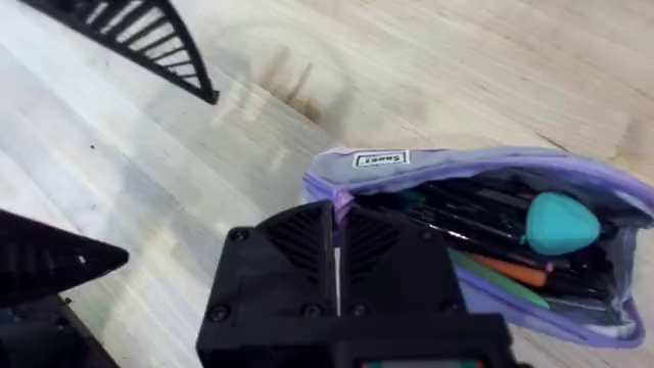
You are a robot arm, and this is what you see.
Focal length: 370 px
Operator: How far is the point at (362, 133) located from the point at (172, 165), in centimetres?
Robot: I get 19.2 centimetres.
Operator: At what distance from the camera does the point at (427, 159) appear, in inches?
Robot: Roughly 8.9 inches from the viewpoint.
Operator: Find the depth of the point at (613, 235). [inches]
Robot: Depth: 9.2 inches.
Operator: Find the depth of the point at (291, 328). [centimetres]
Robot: 10.1 centimetres from the camera.
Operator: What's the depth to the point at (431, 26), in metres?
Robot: It's 0.329 metres away.
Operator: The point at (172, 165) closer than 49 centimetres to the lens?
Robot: yes
